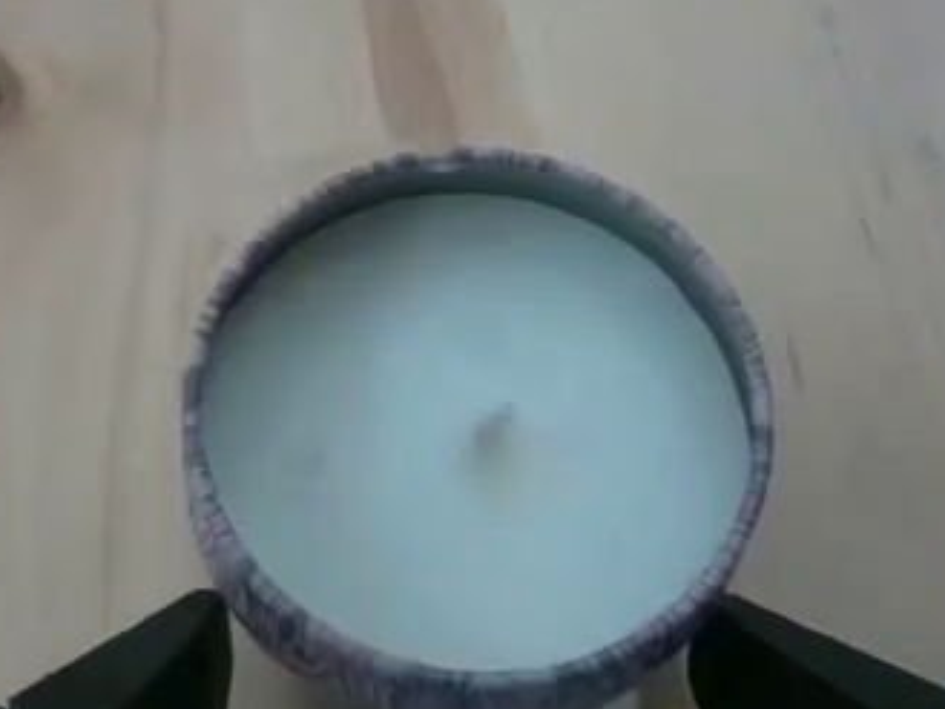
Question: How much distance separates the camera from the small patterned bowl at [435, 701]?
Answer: 87 mm

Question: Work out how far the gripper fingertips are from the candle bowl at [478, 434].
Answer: 26 mm

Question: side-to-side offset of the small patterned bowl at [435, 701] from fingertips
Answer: left by 5 mm

